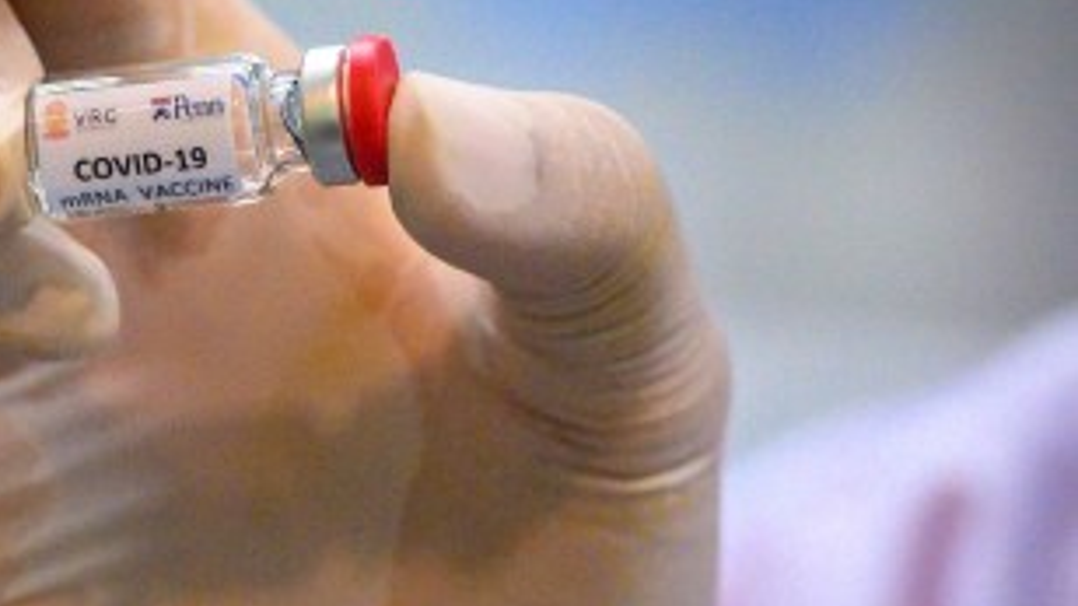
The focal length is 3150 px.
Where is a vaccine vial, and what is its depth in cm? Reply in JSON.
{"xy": [208, 131], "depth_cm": 31.8}
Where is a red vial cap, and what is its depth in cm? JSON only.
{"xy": [369, 103], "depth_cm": 31.4}
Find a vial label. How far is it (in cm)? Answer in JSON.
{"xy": [138, 145], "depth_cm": 31.9}
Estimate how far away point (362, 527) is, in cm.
37.6
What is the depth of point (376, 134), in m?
0.315
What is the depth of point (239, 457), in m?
0.376
